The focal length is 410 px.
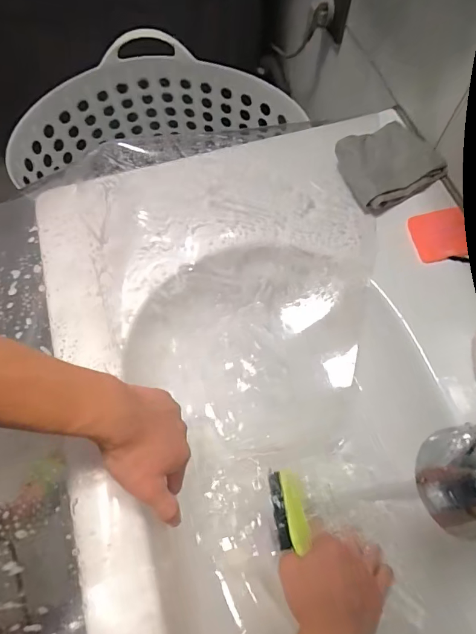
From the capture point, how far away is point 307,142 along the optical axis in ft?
1.732

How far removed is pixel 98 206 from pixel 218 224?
5.43 inches

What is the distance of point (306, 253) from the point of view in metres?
0.472

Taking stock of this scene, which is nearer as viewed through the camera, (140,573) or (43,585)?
(43,585)

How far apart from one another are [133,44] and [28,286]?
1.958 ft

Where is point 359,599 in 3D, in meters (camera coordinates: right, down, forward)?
(0.109, 0.253, 0.369)

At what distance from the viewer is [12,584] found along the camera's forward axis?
0.284 metres

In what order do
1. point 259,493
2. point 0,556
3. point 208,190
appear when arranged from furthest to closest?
point 208,190, point 259,493, point 0,556

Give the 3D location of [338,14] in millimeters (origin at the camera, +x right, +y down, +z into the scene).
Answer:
(153, -460, 625)

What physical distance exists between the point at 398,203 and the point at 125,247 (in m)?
0.325

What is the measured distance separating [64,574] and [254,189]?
17.01 inches

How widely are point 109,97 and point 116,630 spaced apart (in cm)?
83.5

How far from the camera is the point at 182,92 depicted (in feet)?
2.653

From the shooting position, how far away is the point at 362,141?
0.498 metres

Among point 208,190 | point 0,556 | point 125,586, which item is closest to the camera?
point 0,556

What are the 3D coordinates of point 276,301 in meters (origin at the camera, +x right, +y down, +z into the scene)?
(0.045, -0.018, 0.475)

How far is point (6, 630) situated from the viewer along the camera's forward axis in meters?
0.280

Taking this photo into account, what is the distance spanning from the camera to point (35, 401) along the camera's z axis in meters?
0.253

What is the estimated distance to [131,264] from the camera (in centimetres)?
45.6

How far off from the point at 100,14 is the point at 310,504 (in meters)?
0.854

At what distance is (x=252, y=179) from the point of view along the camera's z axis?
51.6 centimetres

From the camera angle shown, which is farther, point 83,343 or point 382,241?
point 382,241

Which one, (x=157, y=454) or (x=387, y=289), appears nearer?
(x=157, y=454)
